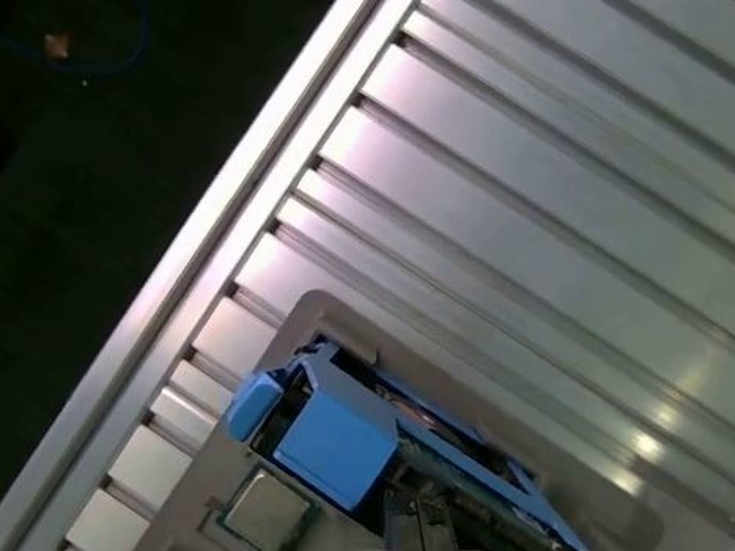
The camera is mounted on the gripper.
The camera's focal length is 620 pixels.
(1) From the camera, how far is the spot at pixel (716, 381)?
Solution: 31.6 centimetres
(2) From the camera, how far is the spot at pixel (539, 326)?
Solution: 31.9 centimetres
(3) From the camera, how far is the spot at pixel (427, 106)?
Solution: 32.3 centimetres
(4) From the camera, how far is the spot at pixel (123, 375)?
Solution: 32.9 centimetres
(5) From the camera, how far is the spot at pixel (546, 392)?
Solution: 31.8 centimetres
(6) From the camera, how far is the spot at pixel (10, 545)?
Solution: 32.7 centimetres
